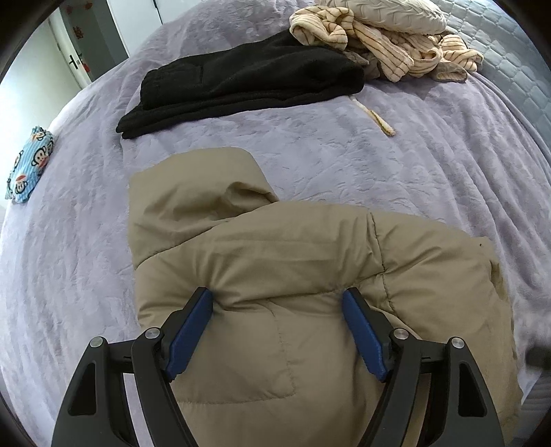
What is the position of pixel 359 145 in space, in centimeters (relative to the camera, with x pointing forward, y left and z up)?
(24.4, -10.7, 11.5)

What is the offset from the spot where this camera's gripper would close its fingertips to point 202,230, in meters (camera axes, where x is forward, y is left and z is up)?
(0.000, 0.047, 0.037)

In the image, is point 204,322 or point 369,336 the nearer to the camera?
point 369,336

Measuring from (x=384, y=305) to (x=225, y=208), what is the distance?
0.121 m

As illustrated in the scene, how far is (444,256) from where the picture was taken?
0.347 ft

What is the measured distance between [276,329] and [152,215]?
0.111 meters

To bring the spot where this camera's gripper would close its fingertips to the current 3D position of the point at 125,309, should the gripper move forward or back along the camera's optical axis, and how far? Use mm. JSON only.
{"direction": "forward", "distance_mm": 37}

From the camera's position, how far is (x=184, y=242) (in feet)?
0.415

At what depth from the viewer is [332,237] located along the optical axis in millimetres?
122

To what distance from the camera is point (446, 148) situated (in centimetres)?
23.5

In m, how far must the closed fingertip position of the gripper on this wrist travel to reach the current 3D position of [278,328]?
0.026

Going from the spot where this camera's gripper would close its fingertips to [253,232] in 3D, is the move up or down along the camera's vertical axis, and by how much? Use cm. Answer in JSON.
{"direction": "up", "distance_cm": 3.6}

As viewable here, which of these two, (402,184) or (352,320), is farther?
(402,184)

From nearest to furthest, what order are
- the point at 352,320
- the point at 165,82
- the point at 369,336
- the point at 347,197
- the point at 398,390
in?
the point at 398,390
the point at 369,336
the point at 352,320
the point at 347,197
the point at 165,82

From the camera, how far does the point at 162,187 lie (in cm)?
13.4

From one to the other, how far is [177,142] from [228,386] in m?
0.324

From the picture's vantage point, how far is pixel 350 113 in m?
0.272

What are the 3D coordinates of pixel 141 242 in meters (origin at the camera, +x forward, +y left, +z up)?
(0.128, 0.096, -0.006)

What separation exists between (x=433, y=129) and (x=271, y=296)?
14.54 inches

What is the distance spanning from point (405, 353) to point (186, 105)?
407 millimetres

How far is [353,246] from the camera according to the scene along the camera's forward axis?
121mm

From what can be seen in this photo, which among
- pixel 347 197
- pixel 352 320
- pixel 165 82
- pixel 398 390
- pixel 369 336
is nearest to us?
pixel 398 390

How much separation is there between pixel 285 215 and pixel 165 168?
0.105 m

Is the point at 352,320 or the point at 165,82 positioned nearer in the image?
the point at 352,320

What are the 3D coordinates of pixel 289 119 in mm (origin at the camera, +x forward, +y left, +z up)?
(281, -20, 171)

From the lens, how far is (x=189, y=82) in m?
0.282

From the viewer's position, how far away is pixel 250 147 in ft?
0.859
